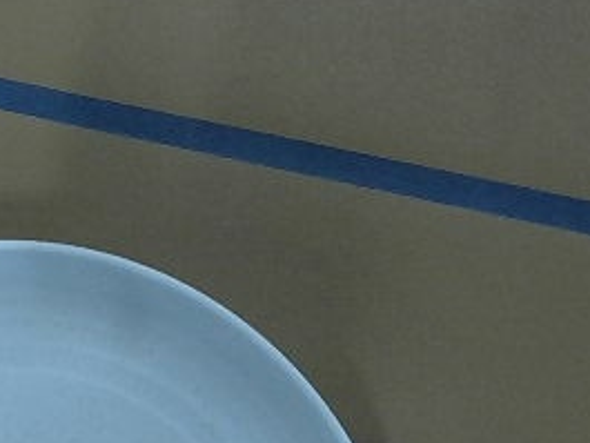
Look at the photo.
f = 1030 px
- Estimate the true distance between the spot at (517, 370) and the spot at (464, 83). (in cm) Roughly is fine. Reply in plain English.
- Straight-line distance, the spot at (517, 370) to the spot at (464, 83): 9 cm.
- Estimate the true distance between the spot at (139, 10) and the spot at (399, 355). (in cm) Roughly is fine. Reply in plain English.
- Straight-line distance, the spot at (139, 10) to the spot at (399, 355): 13 cm.
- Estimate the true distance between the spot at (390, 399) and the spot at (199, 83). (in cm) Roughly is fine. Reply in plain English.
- Straight-line distance, the spot at (390, 399) to the spot at (199, 83): 11 cm.
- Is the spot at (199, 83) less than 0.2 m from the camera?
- no
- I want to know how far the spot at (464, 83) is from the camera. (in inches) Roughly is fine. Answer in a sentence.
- The depth of the spot at (464, 83) is 13 in.
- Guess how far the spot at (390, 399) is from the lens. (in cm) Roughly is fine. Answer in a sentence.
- From the viewpoint of this photo, the spot at (390, 399) is 32 cm away.
